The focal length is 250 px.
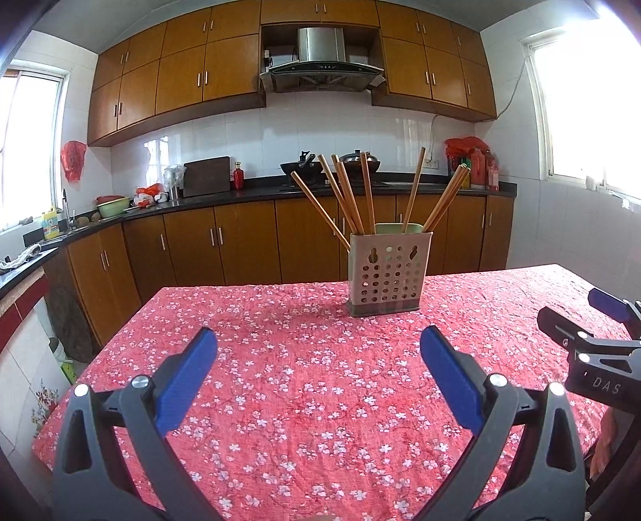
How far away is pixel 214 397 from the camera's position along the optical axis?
24.3 cm

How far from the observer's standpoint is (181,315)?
413 millimetres

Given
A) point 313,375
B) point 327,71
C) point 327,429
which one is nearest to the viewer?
point 327,429

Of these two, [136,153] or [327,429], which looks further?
[136,153]

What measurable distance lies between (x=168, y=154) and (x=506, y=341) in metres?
2.439

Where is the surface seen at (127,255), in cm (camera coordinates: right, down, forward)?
(-141.9, -4.4, 141.6)

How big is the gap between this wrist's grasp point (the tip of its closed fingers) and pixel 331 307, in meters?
0.318

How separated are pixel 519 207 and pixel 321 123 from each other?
182.6 centimetres

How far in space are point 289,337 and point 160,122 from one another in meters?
2.101

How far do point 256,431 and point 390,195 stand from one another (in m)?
1.503

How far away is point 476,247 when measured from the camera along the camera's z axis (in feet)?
5.478

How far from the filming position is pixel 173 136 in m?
1.691

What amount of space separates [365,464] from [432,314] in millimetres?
299

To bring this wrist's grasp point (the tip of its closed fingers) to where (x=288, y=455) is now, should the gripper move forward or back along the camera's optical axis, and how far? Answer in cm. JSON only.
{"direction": "forward", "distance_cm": 4.7}

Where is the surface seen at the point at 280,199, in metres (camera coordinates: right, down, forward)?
(-0.233, -0.373, 1.427)

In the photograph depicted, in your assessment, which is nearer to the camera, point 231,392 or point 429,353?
point 429,353

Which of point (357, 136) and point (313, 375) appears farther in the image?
point (357, 136)

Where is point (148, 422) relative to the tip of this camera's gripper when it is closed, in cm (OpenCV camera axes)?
(-4.9, 1.1, -8.4)

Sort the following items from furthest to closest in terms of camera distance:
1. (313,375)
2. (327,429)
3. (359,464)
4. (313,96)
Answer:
(313,96) → (313,375) → (327,429) → (359,464)

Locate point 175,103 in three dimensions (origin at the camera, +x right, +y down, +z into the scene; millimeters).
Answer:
(-1049, -1149, 1285)

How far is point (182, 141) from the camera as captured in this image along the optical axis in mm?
1718

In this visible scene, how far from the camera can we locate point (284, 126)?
5.851ft

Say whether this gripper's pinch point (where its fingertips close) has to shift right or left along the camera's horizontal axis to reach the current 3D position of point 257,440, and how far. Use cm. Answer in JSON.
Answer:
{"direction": "left", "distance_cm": 6.1}

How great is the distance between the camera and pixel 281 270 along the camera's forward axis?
5.172 feet

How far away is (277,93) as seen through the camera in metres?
1.680

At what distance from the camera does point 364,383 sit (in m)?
0.268

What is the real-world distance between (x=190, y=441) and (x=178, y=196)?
206.4 centimetres
